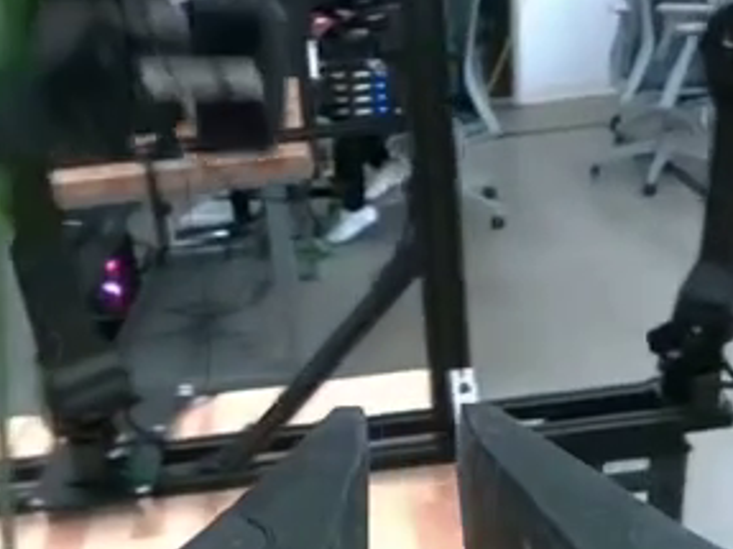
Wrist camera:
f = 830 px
Estimate depth: point x=624, y=3.
around 420 centimetres
What's the distance to point x=111, y=460 from the camera position?
around 83 centimetres
What distance is point x=509, y=425 from the camera at?
around 10 centimetres
What's the 3D distance point x=611, y=366 to point x=111, y=460?
around 195 centimetres
hey which is further back, point x=504, y=422 or point x=509, y=195
point x=509, y=195
Please tell me the depth of point x=611, y=366 as seen from the camera.
around 250 centimetres
Could you estimate how far point x=254, y=371 is from the camera?
around 251 centimetres
